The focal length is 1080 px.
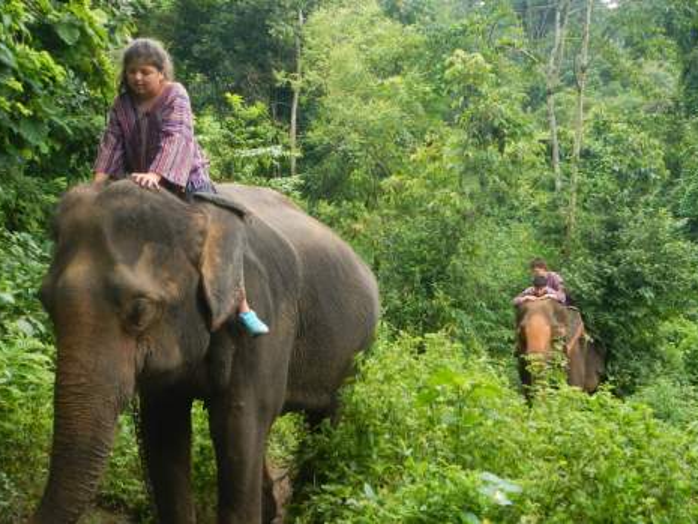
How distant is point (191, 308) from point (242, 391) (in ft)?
1.89

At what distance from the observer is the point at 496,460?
16.6ft

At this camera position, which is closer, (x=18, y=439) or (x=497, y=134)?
(x=18, y=439)

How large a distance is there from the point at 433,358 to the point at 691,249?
11.5 m

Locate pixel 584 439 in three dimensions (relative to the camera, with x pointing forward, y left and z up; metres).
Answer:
(4.36, -0.96, -0.72)

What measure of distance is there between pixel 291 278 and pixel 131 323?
1486 millimetres

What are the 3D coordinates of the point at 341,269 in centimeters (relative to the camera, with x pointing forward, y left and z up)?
(630, 4, -4)

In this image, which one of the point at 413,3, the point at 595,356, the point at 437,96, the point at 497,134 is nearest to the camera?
the point at 595,356

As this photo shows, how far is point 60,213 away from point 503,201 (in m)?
13.6

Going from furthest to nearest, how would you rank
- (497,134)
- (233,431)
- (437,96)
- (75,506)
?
(437,96) → (497,134) → (233,431) → (75,506)

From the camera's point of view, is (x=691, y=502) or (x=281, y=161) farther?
(x=281, y=161)

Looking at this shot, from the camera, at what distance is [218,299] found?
419 centimetres

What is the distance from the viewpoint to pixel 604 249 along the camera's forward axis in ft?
53.1

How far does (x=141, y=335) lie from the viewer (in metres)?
3.91

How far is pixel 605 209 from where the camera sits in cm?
1664

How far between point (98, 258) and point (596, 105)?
861 inches

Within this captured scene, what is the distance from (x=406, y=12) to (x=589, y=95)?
22.0 ft

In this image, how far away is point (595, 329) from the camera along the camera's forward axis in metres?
15.1

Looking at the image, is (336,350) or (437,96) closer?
(336,350)

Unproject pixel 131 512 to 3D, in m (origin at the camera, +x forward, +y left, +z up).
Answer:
(5.76, 1.14, -1.32)

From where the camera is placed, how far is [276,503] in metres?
5.90

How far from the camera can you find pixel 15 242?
821 cm

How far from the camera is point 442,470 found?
4.49m
